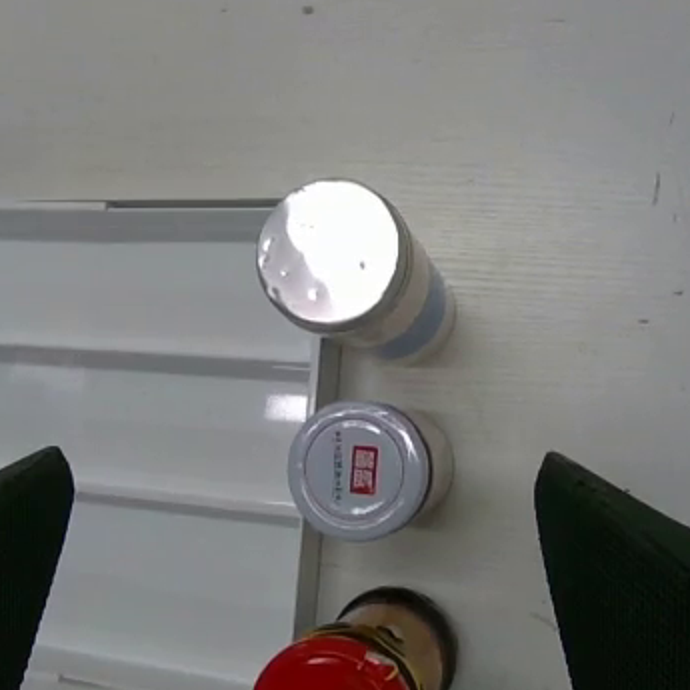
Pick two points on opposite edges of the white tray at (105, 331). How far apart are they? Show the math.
Actual span ≈ 28.2 cm
Opposite edges: (86, 680), (129, 204)
Apparent span = sqrt((129 - 86)^2 + (680 - 204)^2) = 478 px
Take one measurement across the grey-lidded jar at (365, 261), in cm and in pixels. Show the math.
Actual span ≈ 5.4 cm
Opposite edges: (328, 336), (393, 207)
Apparent span = sqrt((393 - 328)^2 + (336 - 207)^2) = 144 px
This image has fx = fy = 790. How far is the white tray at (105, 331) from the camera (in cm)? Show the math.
Distance = focal length * actual span / apparent span = 790 * 28.2 / 478 = 46.6 cm
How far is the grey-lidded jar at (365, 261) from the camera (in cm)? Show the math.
Distance = focal length * actual span / apparent span = 790 * 5.4 / 144 = 29.6 cm
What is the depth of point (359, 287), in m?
0.293
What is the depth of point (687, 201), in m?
0.399
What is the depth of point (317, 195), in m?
0.301
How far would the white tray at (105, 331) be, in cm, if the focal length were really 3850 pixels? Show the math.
Distance = focal length * actual span / apparent span = 3850 * 28.2 / 478 = 227.1 cm
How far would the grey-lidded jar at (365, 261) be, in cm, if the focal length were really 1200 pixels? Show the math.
Distance = focal length * actual span / apparent span = 1200 * 5.4 / 144 = 45.0 cm
